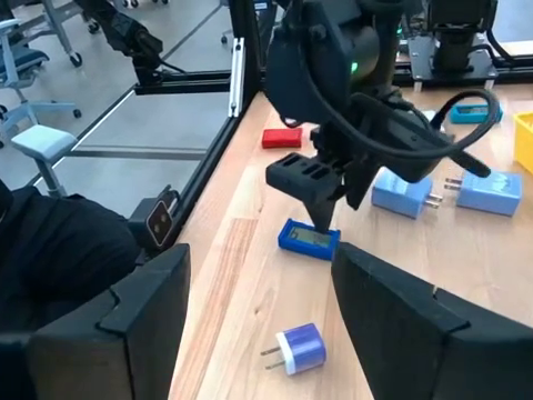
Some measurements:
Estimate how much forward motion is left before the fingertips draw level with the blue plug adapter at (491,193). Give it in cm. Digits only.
26.3
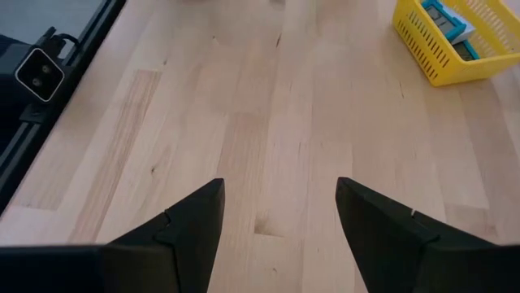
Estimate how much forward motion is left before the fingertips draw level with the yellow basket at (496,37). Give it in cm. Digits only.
27.5
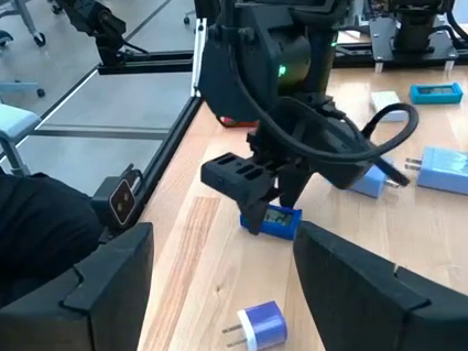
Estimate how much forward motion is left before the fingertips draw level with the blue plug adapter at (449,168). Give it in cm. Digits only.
26.9
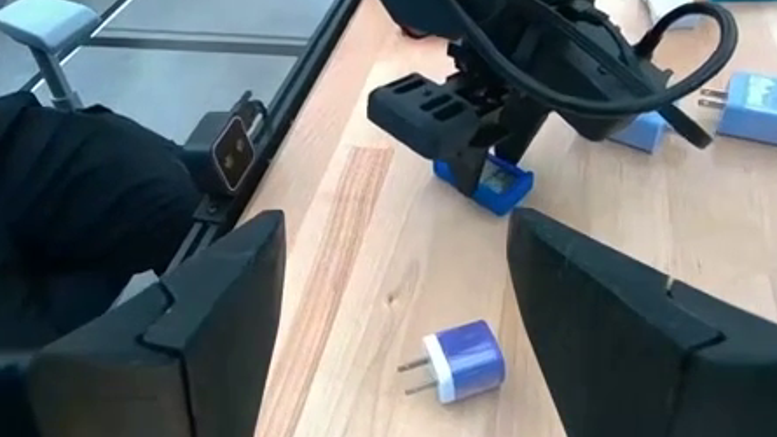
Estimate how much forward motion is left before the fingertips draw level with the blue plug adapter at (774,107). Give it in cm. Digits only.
25.9
